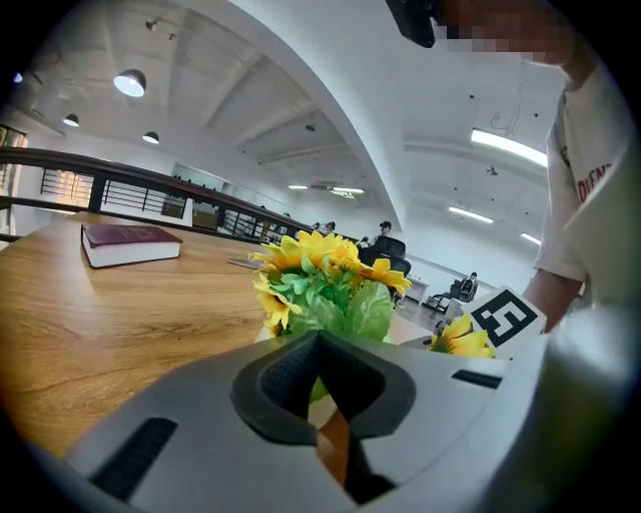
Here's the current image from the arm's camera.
Input: distance camera the spot at (440, 173)
Output: About 269.7 centimetres.
Input: In three-dimensional space, how far apart are the spot at (339, 323) and the spot at (278, 295)?
Output: Roughly 5.5 centimetres in a straight line.
Input: need distance the spot at (403, 151) to the spot at (354, 131)
Output: They're about 213.0 centimetres apart.
Input: What's the camera depth reading for the spot at (278, 295)?
Output: Approximately 9.1 centimetres.
Input: How far is the spot at (403, 151) from me, looking through this camera?
Output: It's roughly 259.8 centimetres from the lens.
